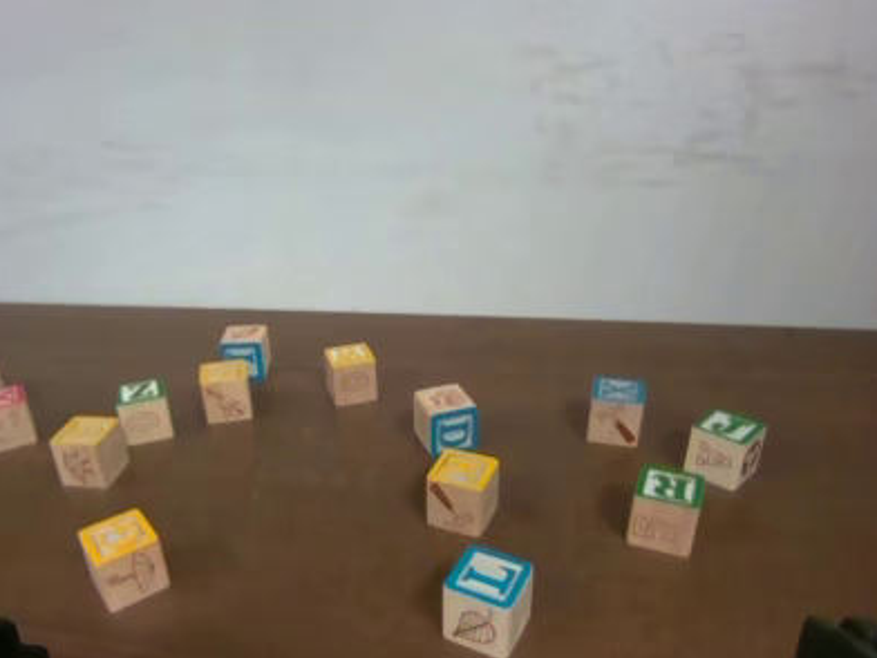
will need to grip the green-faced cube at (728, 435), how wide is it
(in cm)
The width of the green-faced cube at (728, 435) is 4.2 centimeters.

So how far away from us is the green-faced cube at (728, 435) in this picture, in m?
The z-distance from the camera to the green-faced cube at (728, 435) is 0.411 meters.

